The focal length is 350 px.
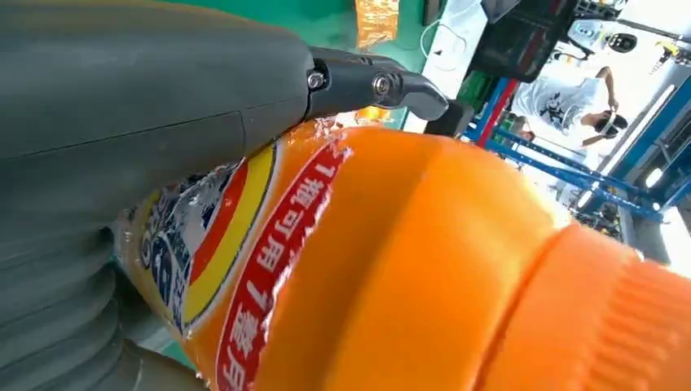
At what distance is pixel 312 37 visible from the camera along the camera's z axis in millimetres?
445
